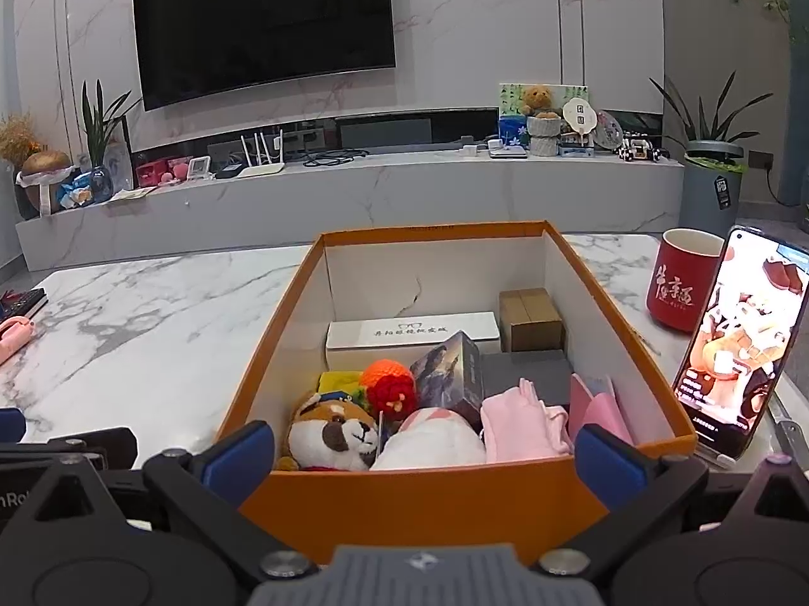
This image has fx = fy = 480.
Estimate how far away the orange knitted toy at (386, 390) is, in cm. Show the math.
Actual size: about 3.5 cm
Edge pixels: (367, 399), (414, 380)
Apparent size = sqrt((414 - 367)^2 + (399 - 380)^2) = 51 px
Distance = focal length * actual size / apparent size = 480 * 3.5 / 51 = 32.9 cm
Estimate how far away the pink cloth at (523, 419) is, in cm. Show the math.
Actual size: about 4.5 cm
Edge pixels: (483, 425), (566, 414)
Apparent size = sqrt((566 - 483)^2 + (425 - 414)^2) = 84 px
Distance = focal length * actual size / apparent size = 480 * 4.5 / 84 = 25.7 cm
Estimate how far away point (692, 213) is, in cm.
159.1
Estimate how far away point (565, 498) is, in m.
0.180
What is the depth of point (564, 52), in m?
1.689
